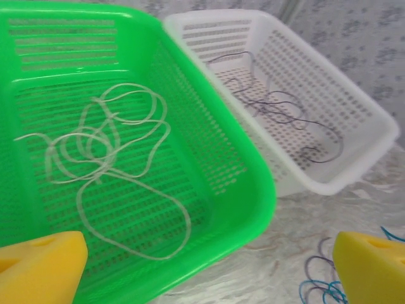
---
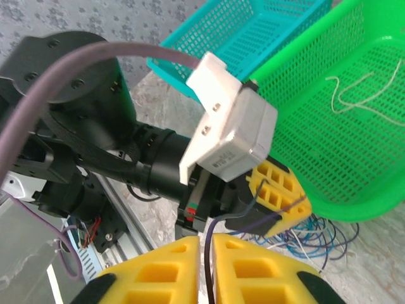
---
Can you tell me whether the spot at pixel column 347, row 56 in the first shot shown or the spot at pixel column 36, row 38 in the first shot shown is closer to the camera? The spot at pixel column 36, row 38 in the first shot shown.
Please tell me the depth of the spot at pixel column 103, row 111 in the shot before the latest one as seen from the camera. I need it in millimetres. 362 millimetres.
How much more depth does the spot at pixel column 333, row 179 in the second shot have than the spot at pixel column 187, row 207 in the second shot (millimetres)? 195 millimetres.
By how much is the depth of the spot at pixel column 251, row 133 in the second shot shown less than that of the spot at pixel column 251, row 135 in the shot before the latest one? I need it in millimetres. 173 millimetres.
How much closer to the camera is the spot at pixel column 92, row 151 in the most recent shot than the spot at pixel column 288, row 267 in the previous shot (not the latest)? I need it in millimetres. 148 millimetres.
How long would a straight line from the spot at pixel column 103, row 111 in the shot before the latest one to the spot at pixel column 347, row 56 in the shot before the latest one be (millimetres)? 642 millimetres.
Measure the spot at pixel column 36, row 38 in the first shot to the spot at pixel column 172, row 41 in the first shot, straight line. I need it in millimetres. 182 millimetres.
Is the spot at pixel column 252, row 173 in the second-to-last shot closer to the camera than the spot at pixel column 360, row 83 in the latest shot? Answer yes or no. Yes.
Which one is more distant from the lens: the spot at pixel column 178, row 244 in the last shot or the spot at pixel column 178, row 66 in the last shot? The spot at pixel column 178, row 66 in the last shot.
